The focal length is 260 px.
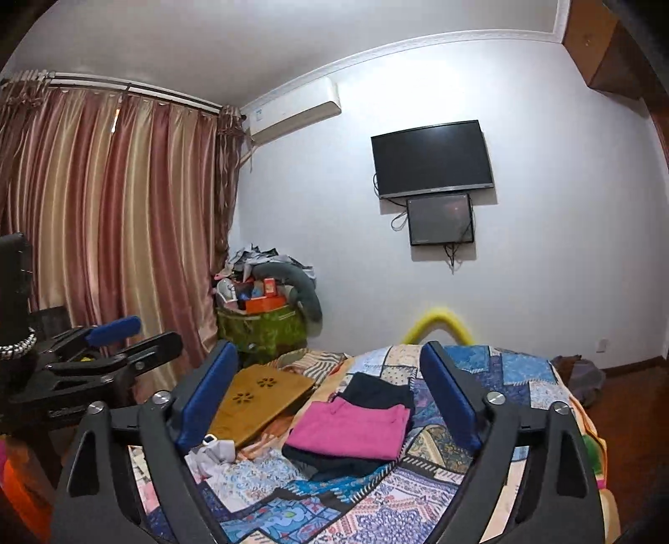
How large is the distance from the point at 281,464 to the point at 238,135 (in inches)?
101.39

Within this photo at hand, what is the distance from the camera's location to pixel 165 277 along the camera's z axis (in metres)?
1.575

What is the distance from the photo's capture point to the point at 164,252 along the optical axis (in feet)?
5.239

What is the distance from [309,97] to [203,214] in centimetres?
128.2

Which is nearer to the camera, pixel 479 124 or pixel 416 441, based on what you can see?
pixel 416 441

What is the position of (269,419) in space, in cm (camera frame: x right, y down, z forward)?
(-18.2, 45.5, 72.2)

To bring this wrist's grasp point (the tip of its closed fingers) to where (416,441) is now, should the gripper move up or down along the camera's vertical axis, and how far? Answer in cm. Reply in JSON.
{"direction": "down", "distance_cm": 31.9}

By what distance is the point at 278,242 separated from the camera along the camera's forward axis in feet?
7.017

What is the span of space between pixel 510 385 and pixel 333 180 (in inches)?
66.45

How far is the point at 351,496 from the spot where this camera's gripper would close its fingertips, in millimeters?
396

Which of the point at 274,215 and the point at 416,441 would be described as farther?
the point at 274,215

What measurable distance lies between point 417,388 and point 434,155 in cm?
131.4

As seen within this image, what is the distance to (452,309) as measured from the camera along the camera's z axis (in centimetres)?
149.9

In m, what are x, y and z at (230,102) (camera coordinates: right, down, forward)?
(-0.938, -1.703, 1.971)

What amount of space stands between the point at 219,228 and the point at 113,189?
1.037m

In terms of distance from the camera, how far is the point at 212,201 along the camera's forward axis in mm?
2025

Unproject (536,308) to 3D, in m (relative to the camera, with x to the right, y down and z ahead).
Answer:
(1.304, 0.195, 1.204)

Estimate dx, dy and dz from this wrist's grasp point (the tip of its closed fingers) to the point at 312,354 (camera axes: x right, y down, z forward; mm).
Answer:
(-75, 359, 1161)

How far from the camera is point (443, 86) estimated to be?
1.277m

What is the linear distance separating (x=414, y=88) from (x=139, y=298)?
2.362 metres

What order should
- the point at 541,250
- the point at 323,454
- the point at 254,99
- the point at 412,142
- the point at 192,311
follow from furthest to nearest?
the point at 254,99, the point at 192,311, the point at 412,142, the point at 541,250, the point at 323,454

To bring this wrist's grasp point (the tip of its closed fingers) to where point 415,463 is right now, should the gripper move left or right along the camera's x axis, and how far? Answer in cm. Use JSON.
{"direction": "right", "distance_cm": 17.9}

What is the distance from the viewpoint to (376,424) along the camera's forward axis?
493 mm

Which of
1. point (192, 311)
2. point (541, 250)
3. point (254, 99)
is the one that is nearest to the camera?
point (541, 250)

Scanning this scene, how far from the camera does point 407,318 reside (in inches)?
65.34

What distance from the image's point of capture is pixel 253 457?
54.5 cm

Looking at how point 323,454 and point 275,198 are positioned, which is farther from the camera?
point 275,198
